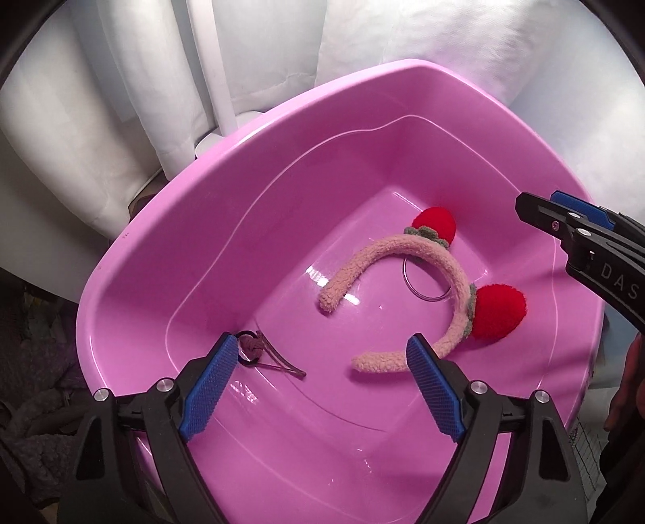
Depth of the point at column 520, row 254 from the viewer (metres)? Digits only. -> 0.227
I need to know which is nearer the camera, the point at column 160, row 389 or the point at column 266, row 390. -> point at column 160, row 389
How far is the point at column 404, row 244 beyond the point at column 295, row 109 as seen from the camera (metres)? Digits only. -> 0.148
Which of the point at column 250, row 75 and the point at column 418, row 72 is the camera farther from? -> point at column 250, row 75
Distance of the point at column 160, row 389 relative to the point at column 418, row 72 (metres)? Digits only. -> 0.283
